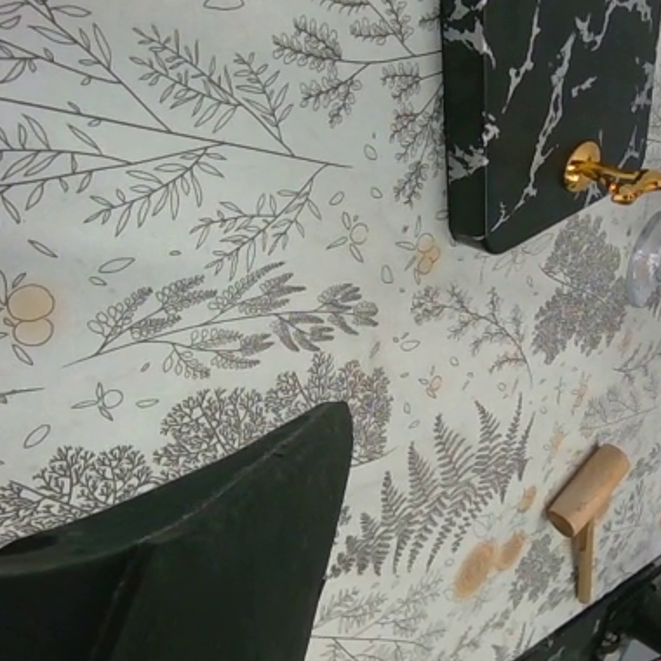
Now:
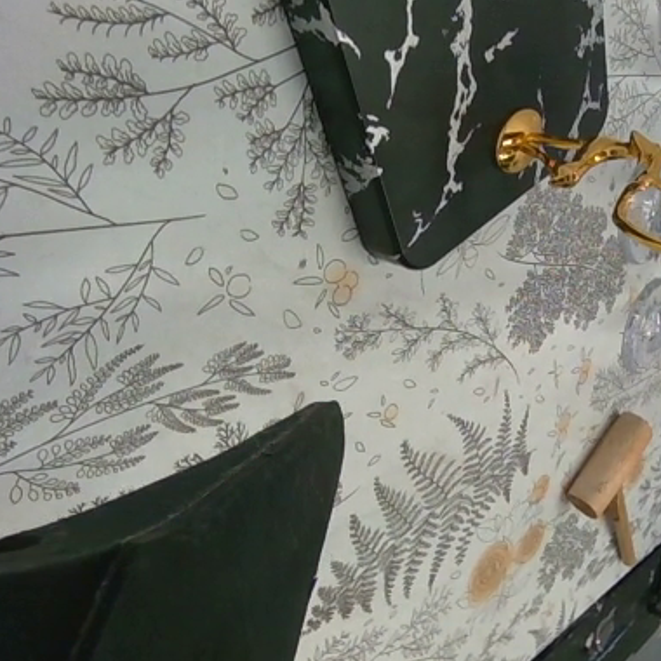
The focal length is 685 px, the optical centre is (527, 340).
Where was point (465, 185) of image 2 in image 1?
[538, 192]
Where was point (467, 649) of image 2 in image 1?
[442, 645]
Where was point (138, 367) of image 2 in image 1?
[276, 281]
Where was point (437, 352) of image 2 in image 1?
[479, 339]
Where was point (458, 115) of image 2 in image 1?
[545, 133]
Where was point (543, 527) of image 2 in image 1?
[523, 539]
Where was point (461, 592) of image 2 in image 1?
[450, 582]
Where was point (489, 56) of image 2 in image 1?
[574, 92]
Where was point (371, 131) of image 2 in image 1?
[488, 127]
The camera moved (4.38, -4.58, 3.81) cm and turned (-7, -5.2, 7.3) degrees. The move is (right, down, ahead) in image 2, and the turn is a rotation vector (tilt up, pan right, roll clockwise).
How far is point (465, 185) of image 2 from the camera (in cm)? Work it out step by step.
Same point in image 1: (538, 192)
Lens distortion: small
With the camera's turn undone = (538, 192) rotated by (7, 5.2, -7.3) degrees = (577, 97)
Shift in x = 577 - 465 = 112 px
Pixels from centre = 577 - 527 = 50 px
Depth = (focal length × move right - pixels from centre × move ahead) / shift = (685 × 4.38 - 50 × 3.81) / 112 = (3000.3 - 190.5) / 112 = 2809.8 / 112 = 25.1 cm
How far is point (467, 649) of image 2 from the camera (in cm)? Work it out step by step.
Same point in image 1: (442, 645)
Lens distortion: small
With the camera's turn undone = (442, 645) rotated by (7, 5.2, -7.3) degrees = (539, 552)
Shift in y = 552 - 649 = -97 px
Pixels from centre = 552 - 340 = 212 px
Depth = (focal length × move down - pixels from centre × move ahead) / shift = (685 × (-4.58) - 212 × 3.81) / (-97) = (-3137.3 - 807.72) / (-97) = -3945.02 / (-97) = 40.7 cm
